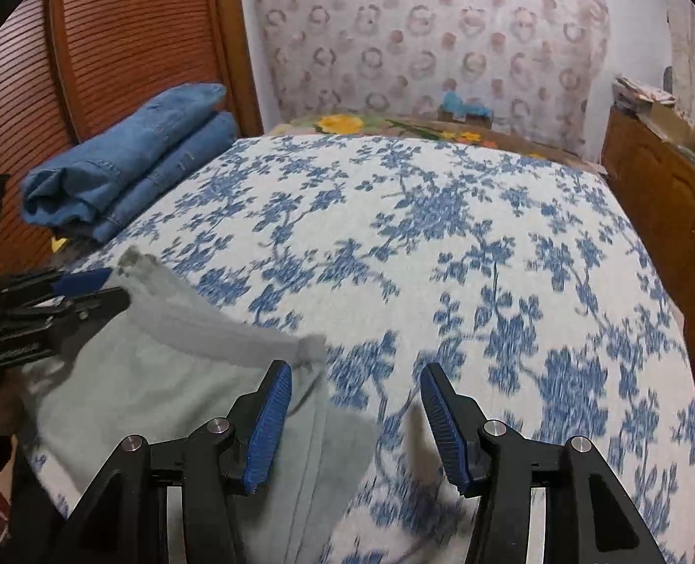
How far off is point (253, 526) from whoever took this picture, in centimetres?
8.5cm
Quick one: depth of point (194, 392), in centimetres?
12.8cm
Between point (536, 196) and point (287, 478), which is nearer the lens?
point (287, 478)
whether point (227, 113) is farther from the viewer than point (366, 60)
no
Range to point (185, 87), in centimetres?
34.5cm
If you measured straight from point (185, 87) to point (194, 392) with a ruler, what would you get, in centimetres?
44.3cm
